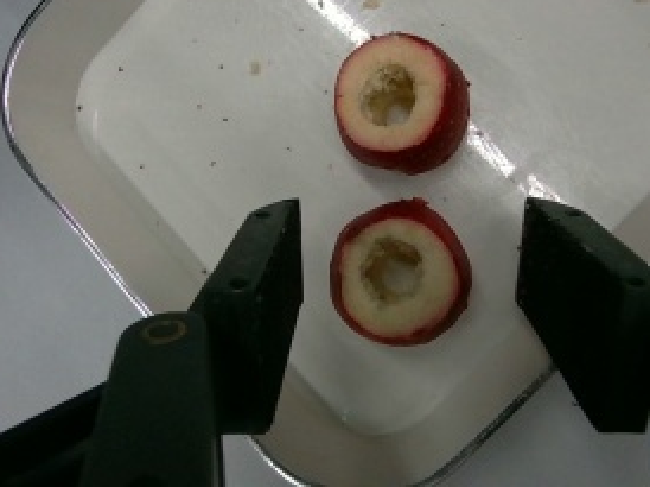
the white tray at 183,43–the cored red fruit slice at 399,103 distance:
0.068 metres.
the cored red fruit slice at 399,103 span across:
0.028 metres.
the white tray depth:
0.143 metres.
